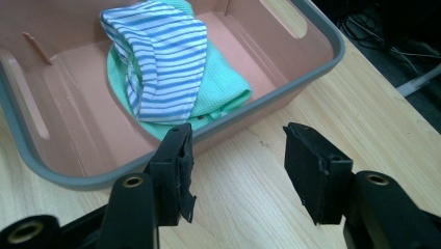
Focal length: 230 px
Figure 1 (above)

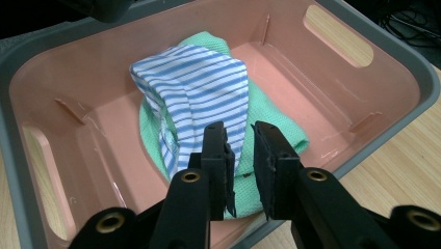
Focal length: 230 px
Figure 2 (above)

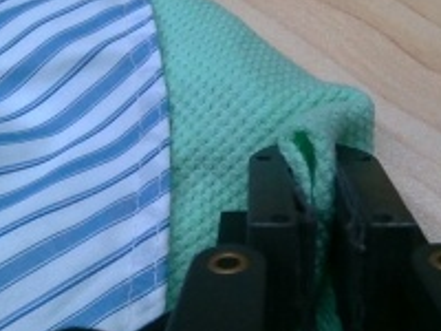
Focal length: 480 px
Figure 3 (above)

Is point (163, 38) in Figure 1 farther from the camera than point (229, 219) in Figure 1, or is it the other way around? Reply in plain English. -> That's point (163, 38) in Figure 1.
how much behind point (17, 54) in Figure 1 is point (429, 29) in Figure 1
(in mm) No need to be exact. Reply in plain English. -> The gap is 1274 millimetres.
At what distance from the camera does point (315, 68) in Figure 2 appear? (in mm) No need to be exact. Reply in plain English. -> I'd estimate 250 millimetres.
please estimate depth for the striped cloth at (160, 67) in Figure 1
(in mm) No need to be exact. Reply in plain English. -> The camera is 235 millimetres from the striped cloth at (160, 67) in Figure 1.
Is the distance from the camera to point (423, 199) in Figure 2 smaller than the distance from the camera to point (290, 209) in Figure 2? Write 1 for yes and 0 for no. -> 0
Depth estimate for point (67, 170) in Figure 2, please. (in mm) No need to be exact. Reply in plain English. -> The camera is 174 millimetres from point (67, 170) in Figure 2.
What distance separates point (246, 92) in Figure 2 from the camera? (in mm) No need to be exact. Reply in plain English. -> It's 212 millimetres away.
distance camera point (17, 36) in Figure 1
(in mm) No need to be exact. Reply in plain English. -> The depth is 202 millimetres.
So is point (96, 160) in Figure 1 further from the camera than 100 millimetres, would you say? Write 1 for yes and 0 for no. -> 1
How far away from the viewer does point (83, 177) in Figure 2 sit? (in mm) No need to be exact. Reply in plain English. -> Approximately 194 millimetres.
